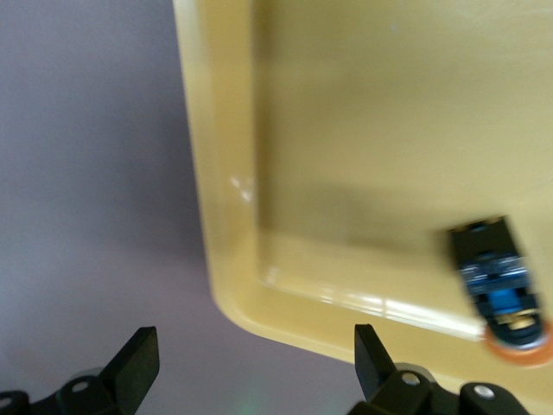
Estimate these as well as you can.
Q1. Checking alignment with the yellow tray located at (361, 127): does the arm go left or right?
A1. right

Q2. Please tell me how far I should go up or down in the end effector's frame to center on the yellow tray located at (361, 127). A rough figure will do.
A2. 10 cm up

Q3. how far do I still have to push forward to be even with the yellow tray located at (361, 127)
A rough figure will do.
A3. about 2 cm

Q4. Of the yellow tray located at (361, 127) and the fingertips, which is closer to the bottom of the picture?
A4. the fingertips

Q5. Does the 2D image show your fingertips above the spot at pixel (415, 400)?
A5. yes

